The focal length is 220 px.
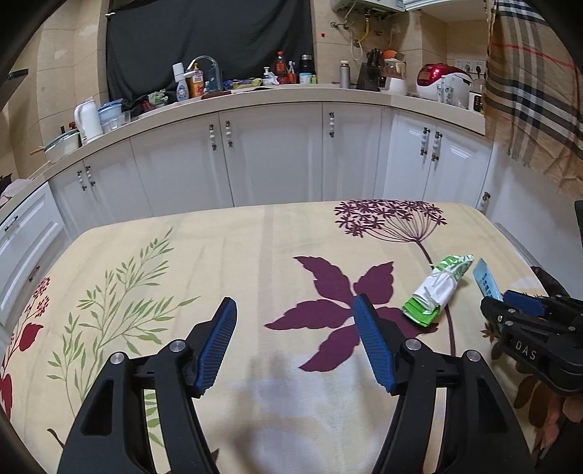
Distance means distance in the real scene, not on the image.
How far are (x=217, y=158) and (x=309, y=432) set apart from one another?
0.98 m

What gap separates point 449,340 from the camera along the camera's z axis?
5.32 inches

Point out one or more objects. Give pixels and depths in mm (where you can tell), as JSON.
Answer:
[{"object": "flowered tablecloth", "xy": [218, 255], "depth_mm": 231}, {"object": "cluttered counter", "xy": [255, 94], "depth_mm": 725}, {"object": "plaid cloth", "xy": [528, 91]}, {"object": "thin light-blue sachet", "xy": [486, 282]}]

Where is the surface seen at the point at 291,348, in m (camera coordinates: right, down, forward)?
(-0.002, 0.074, 0.147)

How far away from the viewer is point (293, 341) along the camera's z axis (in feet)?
0.50

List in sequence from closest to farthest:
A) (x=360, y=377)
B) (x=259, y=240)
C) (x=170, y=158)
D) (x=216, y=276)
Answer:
(x=360, y=377) → (x=216, y=276) → (x=259, y=240) → (x=170, y=158)

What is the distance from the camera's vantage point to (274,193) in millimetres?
1045

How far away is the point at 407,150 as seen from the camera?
832 mm

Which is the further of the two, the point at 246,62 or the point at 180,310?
the point at 246,62

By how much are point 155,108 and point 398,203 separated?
1.56 meters

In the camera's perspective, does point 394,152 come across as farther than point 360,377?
Yes

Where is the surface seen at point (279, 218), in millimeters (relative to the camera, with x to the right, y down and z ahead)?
(-19, -33, 280)

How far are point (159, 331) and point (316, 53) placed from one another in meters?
1.61

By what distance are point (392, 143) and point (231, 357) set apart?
1.11 metres

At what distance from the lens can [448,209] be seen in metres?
0.28

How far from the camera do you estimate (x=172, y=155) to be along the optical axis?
32.21 inches

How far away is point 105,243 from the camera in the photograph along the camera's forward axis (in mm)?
266

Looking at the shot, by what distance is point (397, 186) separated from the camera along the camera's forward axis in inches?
38.56
